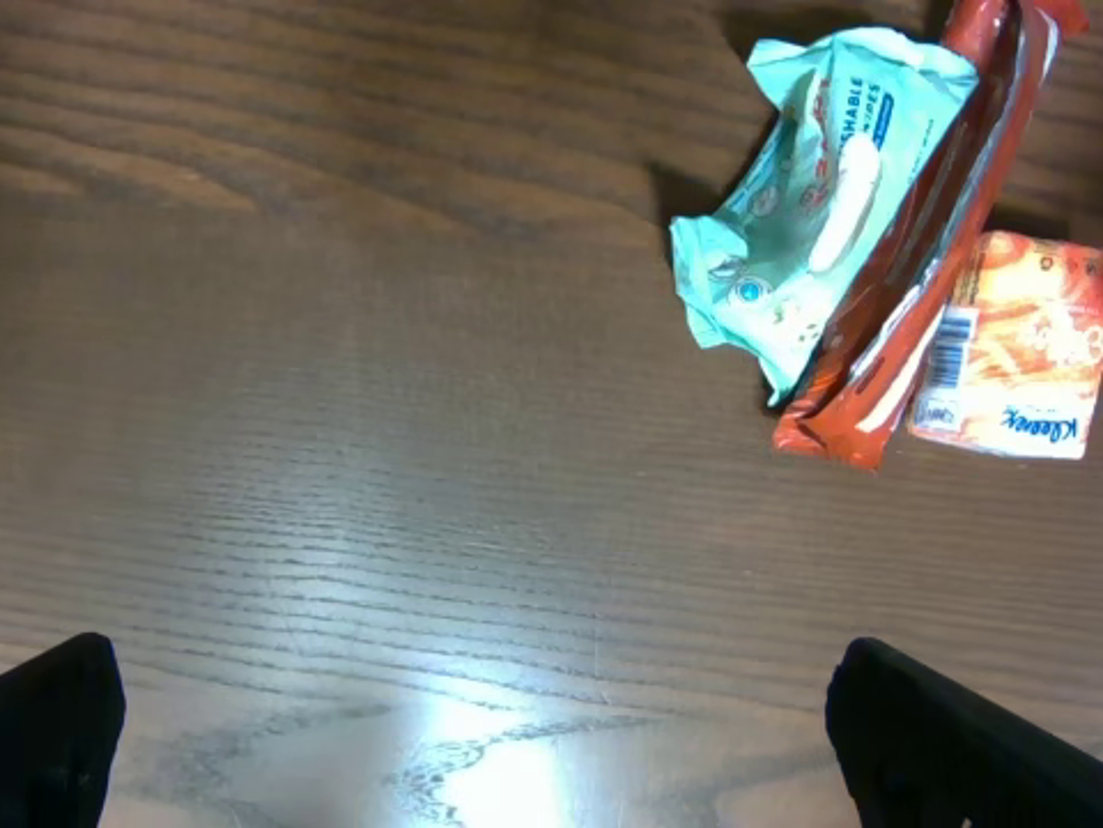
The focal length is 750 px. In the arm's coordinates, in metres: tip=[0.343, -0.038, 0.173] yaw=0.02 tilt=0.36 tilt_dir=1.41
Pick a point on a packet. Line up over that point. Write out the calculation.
Packet: at (1023, 336)
Spot straight below the gripper: (432, 455)
Offset right in the picture ~ 0.198 m
Offset up in the picture ~ 0.047 m
Picture right, in the arm's axes = (cos(yaw), sin(yaw)) = (cos(0.02), sin(0.02)) = (1.000, 0.020)
Picture up, in the arm's axes = (-sin(yaw), cos(yaw)) = (-0.020, 1.000)
Move = offset right * picture right + offset up * picture up = 0.198 * (1.000, 0.020) + 0.047 * (-0.020, 1.000) = (0.197, 0.051) m
Target = tip + move = (0.343, -0.038) + (0.197, 0.051) = (0.540, 0.013) m
Length of the move = sqrt(0.197**2 + 0.051**2) = 0.203 m
Lined up before moving (within 0.02 m)? 0.203 >= 0.02, so no
